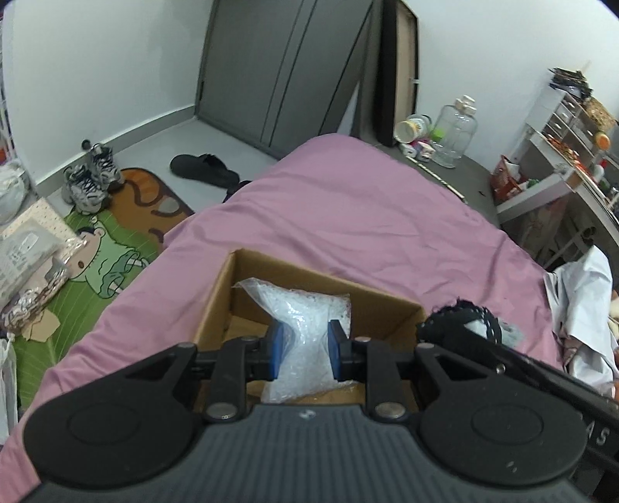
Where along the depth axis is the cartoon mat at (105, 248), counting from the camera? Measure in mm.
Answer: 728 millimetres.
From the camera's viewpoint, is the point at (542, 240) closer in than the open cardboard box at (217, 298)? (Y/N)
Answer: N.
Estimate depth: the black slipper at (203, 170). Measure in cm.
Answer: 99.8 centimetres.
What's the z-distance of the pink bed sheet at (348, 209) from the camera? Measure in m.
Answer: 0.404 metres.
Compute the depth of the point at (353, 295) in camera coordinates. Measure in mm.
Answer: 215 millimetres.
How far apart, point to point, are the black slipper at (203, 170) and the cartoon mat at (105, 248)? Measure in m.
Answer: 0.464 metres.
